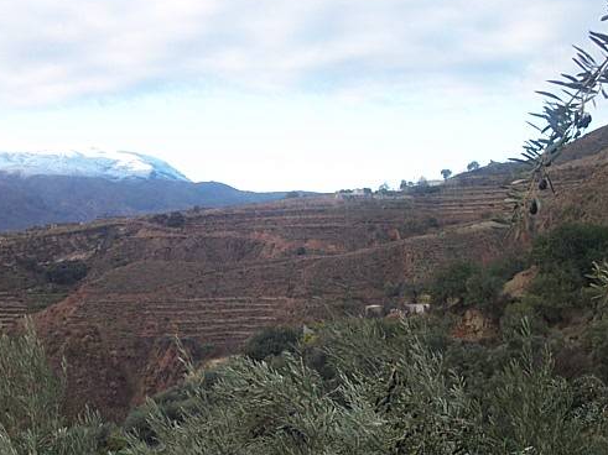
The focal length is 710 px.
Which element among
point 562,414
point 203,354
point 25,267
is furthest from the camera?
point 25,267

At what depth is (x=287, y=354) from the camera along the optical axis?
13.8 feet

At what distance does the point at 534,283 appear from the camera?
64.2ft

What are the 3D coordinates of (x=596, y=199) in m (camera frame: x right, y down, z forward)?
(9.57, -0.96, 24.58)

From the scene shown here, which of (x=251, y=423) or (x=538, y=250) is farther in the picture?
(x=538, y=250)

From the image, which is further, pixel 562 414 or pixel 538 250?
pixel 538 250

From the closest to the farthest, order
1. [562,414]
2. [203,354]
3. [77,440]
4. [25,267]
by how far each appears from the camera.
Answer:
[562,414]
[77,440]
[203,354]
[25,267]

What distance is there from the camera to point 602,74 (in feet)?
7.10

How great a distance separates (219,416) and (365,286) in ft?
89.2

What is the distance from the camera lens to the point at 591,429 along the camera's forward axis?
3.79 meters

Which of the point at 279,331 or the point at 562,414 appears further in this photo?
the point at 279,331

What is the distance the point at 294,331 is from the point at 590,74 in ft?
67.1

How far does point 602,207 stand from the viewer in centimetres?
2373

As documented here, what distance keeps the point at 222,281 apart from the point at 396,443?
3137 centimetres

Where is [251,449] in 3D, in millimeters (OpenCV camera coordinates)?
(-278, 1155, 3740)

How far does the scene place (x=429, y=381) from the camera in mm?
3765

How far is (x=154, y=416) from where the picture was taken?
5874 millimetres

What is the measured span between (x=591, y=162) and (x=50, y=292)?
85.5ft

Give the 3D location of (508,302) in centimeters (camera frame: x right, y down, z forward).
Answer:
(557, 204, 2041)

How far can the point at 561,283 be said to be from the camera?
61.8 ft

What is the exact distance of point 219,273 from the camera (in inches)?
1392

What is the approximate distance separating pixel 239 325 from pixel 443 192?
892 inches

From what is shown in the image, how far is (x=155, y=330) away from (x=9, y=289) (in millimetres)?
10919
